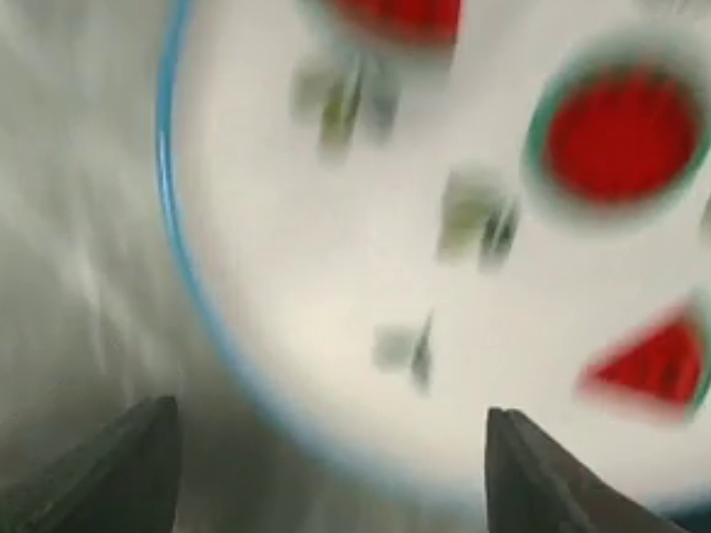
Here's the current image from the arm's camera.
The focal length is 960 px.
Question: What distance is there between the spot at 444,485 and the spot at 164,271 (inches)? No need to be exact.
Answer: 4 in

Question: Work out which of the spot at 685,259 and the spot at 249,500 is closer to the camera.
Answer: the spot at 685,259

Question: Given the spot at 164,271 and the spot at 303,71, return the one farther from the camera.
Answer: the spot at 164,271

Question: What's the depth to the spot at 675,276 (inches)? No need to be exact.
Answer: 9 in

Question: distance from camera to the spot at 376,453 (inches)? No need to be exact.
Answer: 10 in

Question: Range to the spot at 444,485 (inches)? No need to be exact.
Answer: 10 in

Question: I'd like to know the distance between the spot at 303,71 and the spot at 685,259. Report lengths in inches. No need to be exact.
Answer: 4 in

